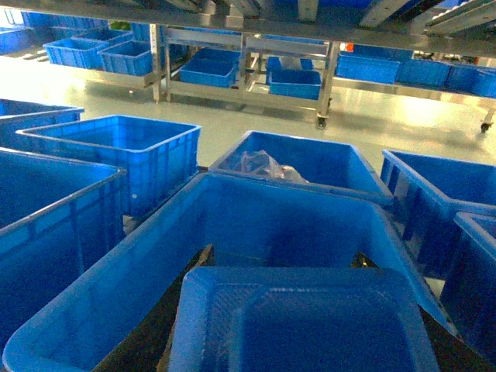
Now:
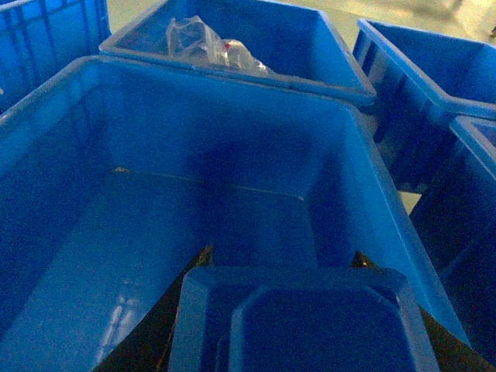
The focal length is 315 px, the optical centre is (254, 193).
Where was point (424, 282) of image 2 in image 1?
[418, 295]
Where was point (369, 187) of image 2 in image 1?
[387, 251]
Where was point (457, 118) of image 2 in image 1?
[458, 214]
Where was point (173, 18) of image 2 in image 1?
[245, 152]
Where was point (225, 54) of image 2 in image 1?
[282, 174]
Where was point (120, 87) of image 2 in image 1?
[219, 191]
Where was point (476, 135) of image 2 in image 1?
[473, 225]
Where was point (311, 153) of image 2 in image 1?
[349, 239]
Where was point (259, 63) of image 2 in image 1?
[306, 181]
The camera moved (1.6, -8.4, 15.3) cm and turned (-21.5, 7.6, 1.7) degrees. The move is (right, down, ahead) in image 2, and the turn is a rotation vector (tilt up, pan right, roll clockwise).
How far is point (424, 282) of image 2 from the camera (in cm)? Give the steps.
In image 1: (418, 295)
Lens distortion: small
With the camera's turn undone = (418, 295) rotated by (21.5, -7.6, -1.7) degrees = (363, 167)
Disparity in y = 167 - 282 = -115 px
Pixels from centre = 167 - 193 = -26 px
Depth = (focal length × move down - pixels from centre × move ahead) / disparity = (315 × (-8.4) - (-26) × 15.3) / (-115) = (-2646 - (-397.8)) / (-115) = -2248.2 / (-115) = 19.5 cm
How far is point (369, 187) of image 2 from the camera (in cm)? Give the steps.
In image 1: (387, 251)
Lens distortion: small
With the camera's turn undone = (387, 251) rotated by (21.5, -7.6, -1.7) degrees = (340, 128)
Disparity in y = 128 - 187 = -59 px
Pixels from centre = 128 - 193 = -65 px
Depth = (focal length × move down - pixels from centre × move ahead) / disparity = (315 × (-8.4) - (-65) × 15.3) / (-59) = (-2646 - (-994.5)) / (-59) = -1651.5 / (-59) = 28.0 cm
